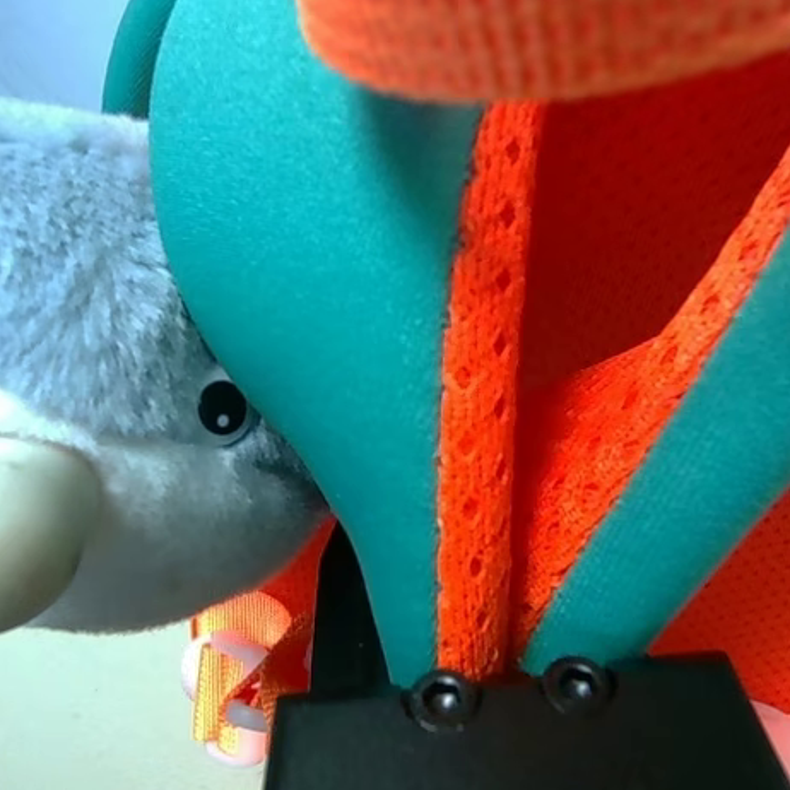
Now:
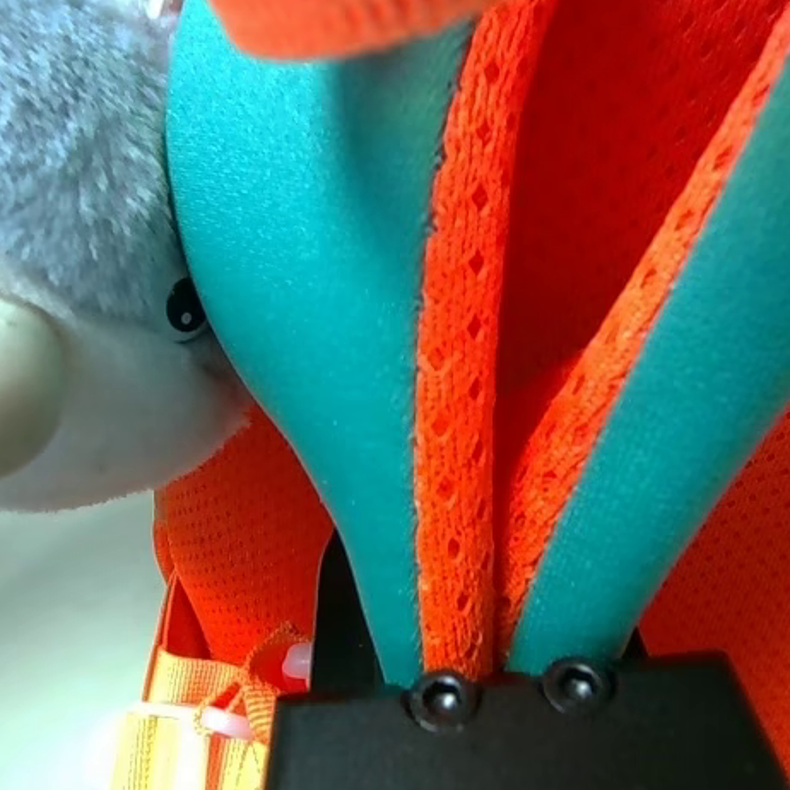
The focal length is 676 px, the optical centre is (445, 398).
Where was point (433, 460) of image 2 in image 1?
moved
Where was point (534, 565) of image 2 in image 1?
moved
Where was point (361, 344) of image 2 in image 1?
moved
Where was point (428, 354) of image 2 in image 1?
moved
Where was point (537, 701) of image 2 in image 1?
on the gripper
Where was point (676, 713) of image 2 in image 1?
on the gripper
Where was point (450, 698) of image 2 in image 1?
on the gripper
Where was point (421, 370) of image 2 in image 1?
moved
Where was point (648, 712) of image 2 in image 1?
on the gripper
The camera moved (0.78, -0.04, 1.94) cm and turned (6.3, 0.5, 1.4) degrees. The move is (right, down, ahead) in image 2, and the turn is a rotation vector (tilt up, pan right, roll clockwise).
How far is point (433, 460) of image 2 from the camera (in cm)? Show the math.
In image 1: it moved, so can't triangulate
Depth by eye ≈ 7.2 cm
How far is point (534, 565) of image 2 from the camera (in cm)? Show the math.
In image 1: it moved, so can't triangulate
Depth by eye ≈ 7.2 cm
